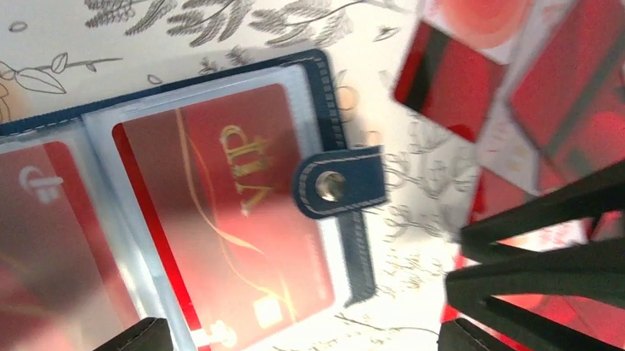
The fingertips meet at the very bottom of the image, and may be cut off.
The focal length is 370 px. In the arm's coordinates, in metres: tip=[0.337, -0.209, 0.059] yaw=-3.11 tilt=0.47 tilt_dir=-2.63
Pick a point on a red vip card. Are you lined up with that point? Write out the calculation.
Red vip card: pixel (211, 155)
Where the gripper would land: (261, 279)
Offset right in the picture ≈ -0.015 m
Offset up in the picture ≈ 0.044 m
Picture right, in the arm's axes = (cos(yaw), sin(yaw)) = (cos(-3.11), sin(-3.11)) = (-1.000, -0.032)
Picture up, in the arm's axes = (-sin(yaw), cos(yaw)) = (0.032, -1.000)
Move = offset right × picture right + offset up × picture up = -0.015 × (-1.000, -0.032) + 0.044 × (0.032, -1.000) = (0.016, -0.044) m
Target = tip + move = (0.337, -0.209) + (0.016, -0.044) = (0.353, -0.253) m
Length of the move = √(0.016² + (-0.044)²) = 0.047 m
Lined up (within 0.02 m)? 0.047 ≥ 0.02, so no
